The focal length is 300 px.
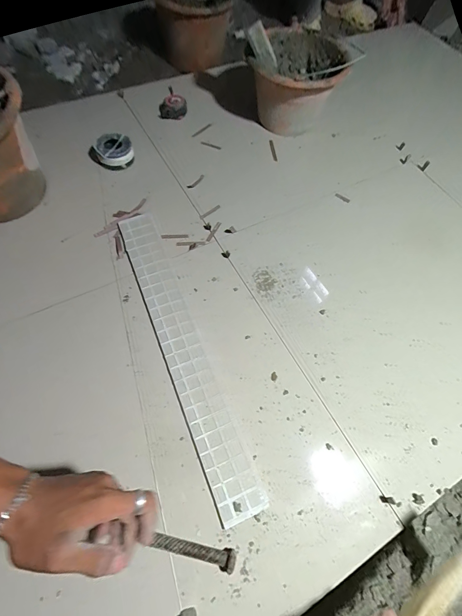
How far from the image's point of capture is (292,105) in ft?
2.40

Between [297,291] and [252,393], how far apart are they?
227mm

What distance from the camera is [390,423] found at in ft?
1.71

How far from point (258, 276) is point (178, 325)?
195 millimetres

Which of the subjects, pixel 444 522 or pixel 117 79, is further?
pixel 117 79

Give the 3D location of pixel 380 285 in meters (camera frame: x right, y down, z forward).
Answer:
(0.314, -0.048, 0.638)

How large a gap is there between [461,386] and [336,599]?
0.41m

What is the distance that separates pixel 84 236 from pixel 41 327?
206 mm

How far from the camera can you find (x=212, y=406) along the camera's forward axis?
0.50 m

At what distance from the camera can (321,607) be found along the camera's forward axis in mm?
442

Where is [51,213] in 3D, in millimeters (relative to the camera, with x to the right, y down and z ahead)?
(-397, -209, 673)

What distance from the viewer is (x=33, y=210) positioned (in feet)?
2.10

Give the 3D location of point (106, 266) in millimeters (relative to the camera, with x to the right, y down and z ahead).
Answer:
(-248, -82, 607)

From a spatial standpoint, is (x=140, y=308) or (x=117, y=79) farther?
(x=117, y=79)

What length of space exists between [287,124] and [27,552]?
90.5 cm

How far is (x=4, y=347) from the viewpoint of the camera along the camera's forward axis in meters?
0.55

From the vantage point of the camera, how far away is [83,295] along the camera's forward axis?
56.2cm

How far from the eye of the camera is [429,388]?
0.55 meters

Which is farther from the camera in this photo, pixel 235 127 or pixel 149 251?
pixel 235 127

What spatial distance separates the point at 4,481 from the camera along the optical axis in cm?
29.3

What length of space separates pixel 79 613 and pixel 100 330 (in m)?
0.40

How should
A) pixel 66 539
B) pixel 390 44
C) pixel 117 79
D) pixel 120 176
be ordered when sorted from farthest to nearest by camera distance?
pixel 390 44
pixel 117 79
pixel 120 176
pixel 66 539

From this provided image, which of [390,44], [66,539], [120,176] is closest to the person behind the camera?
[66,539]
